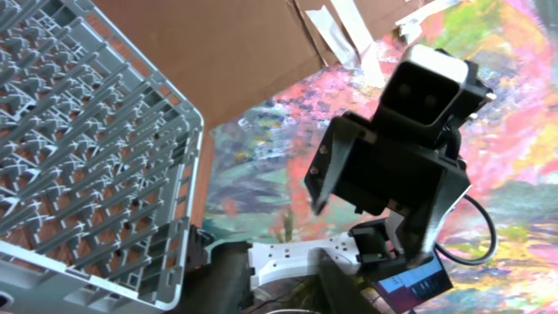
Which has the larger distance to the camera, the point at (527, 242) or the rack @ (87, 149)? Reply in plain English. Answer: Of the point at (527, 242) and the rack @ (87, 149), the one with the larger depth is the point at (527, 242).
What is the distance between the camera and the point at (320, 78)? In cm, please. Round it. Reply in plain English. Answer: The estimated depth of the point at (320, 78) from the camera is 86 centimeters.
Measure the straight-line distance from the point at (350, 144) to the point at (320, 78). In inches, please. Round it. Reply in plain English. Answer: The point at (350, 144) and the point at (320, 78) are 28 inches apart.
